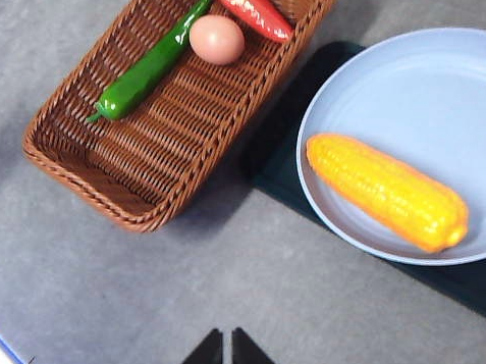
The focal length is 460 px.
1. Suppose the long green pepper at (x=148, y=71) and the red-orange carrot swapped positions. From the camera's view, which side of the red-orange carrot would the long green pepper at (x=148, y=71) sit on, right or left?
right
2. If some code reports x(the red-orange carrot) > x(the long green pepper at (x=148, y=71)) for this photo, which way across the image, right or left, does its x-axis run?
right
